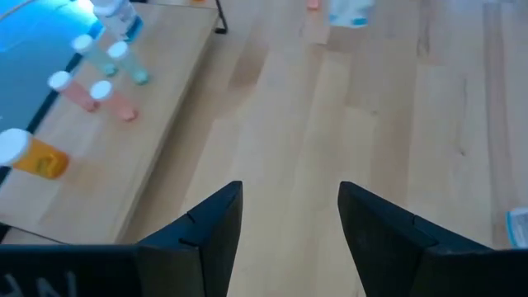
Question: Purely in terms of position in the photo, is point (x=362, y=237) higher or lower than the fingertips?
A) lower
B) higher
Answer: A

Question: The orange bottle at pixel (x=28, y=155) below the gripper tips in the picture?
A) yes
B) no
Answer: B

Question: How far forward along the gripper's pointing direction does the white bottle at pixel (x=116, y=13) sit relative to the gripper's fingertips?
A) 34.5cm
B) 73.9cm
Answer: A

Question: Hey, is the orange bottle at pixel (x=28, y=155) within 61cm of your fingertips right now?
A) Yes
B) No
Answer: A

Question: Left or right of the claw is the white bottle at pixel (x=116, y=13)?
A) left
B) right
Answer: A

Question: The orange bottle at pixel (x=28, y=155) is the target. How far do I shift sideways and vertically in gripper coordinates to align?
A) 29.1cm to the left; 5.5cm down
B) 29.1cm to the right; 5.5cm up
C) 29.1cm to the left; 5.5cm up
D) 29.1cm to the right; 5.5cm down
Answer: A

